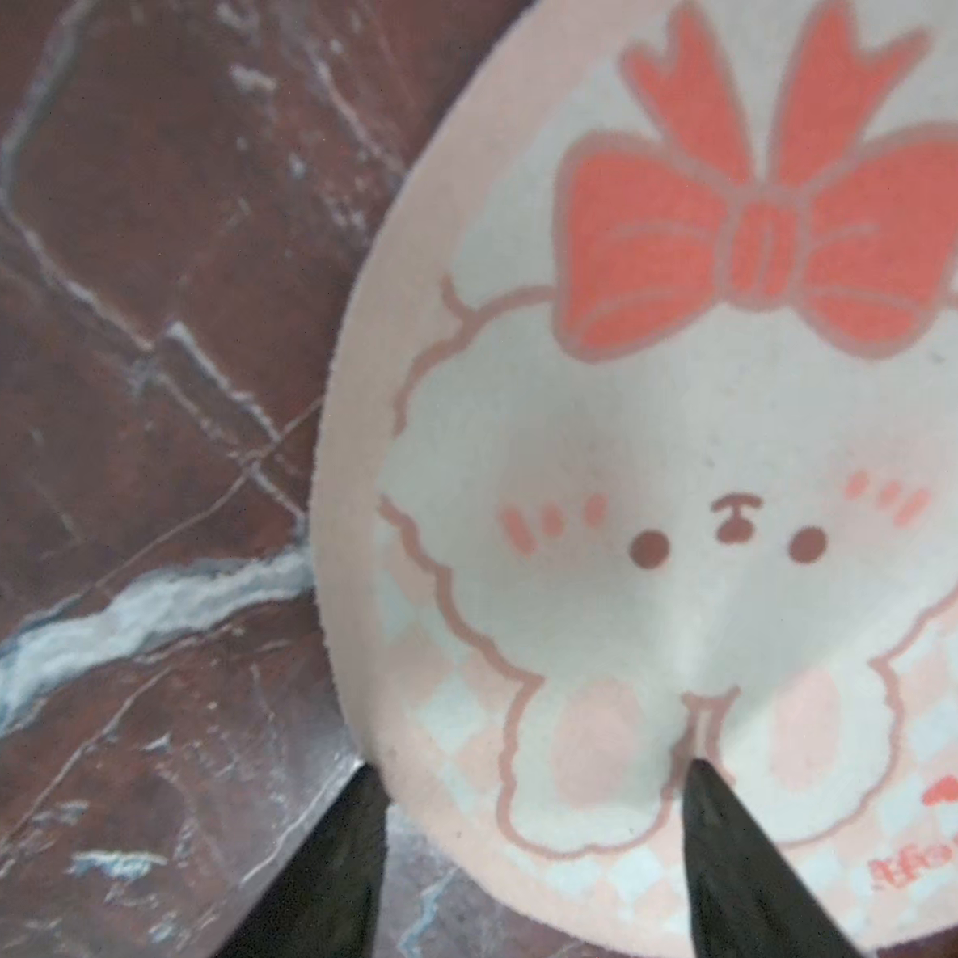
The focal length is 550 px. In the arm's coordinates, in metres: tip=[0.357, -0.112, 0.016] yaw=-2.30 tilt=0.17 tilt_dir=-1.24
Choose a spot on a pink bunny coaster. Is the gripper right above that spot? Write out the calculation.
Pink bunny coaster: at (821, 466)
Going straight down, the gripper lands at: (532, 784)
Error right in the image: about 0.041 m
Error up in the image: about 0.054 m
Image right, in the arm's axes = (cos(yaw), sin(yaw)) = (cos(-2.30), sin(-2.30)) = (-0.666, -0.746)
Image up, in the arm's axes = (-sin(yaw), cos(yaw)) = (0.746, -0.666)
Move = error right * image right + error up * image up = 0.041 * (-0.666, -0.746) + 0.054 * (0.746, -0.666) = (0.013, -0.067) m
New position = tip + move = (0.357, -0.112) + (0.013, -0.067) = (0.370, -0.179) m
Length of the move = sqrt(0.013^2 + (-0.067)^2) = 0.068 m
Lined up (within 0.02 m)? 0.068 >= 0.02, so no
